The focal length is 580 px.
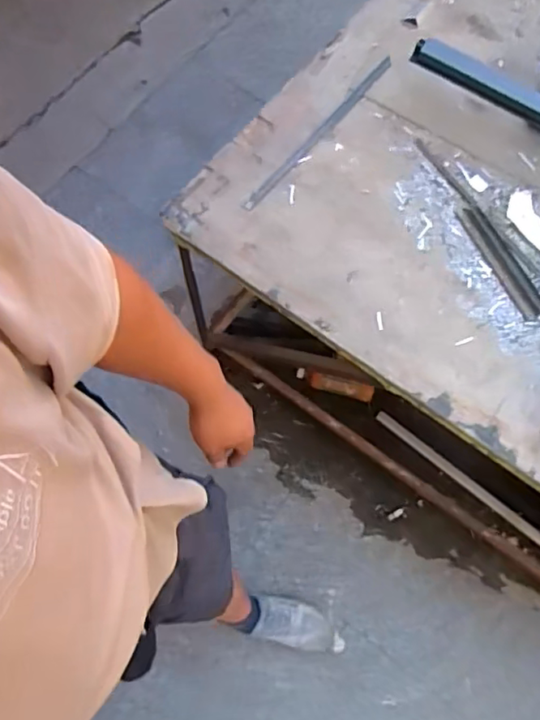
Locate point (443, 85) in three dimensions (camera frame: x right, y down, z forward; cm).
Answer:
(31.9, -50.5, 106.2)

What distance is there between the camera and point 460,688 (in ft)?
4.455

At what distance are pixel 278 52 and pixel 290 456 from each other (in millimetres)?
1429

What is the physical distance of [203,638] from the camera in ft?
4.564

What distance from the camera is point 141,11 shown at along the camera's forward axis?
197.8 centimetres

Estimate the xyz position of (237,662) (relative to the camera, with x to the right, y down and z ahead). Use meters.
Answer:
(-0.079, 0.727, 1.384)

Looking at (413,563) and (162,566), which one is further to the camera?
(413,563)

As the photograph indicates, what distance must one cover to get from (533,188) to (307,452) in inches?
33.08

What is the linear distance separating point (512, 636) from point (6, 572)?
1452 mm

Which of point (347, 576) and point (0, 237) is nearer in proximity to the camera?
point (0, 237)

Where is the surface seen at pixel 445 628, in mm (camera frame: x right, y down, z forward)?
(430, 658, 1411)

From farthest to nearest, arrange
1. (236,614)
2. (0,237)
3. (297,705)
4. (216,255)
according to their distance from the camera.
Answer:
(297,705) → (236,614) → (216,255) → (0,237)

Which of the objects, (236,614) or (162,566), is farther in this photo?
(236,614)

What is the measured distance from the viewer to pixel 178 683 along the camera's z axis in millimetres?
1371

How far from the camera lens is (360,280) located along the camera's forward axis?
0.952 metres

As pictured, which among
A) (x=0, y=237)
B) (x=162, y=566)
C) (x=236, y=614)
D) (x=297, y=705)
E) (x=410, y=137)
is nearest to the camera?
(x=0, y=237)

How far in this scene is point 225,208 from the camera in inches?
39.13

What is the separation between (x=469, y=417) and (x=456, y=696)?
0.855m

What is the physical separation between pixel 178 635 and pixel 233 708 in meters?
0.210

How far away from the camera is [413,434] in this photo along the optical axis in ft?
5.063

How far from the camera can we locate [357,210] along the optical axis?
1.014 metres

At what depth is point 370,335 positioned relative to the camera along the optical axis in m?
0.916

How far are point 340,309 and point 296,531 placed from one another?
2.544 ft
